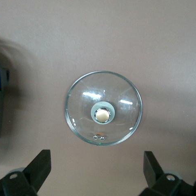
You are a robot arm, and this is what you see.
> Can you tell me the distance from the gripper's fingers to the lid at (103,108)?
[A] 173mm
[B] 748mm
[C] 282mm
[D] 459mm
[C]
